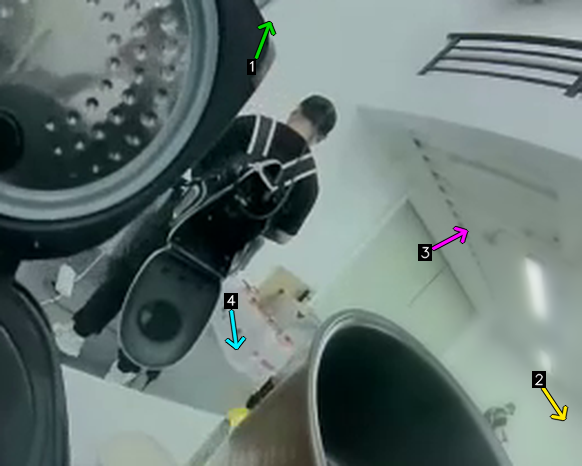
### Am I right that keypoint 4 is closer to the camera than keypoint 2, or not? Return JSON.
{"result": true}

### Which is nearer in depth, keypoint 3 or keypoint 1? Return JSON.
{"result": "keypoint 1"}

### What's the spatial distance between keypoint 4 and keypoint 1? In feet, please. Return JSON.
{"result_ft": 8.6}

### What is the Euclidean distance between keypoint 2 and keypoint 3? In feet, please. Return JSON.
{"result_ft": 11.4}

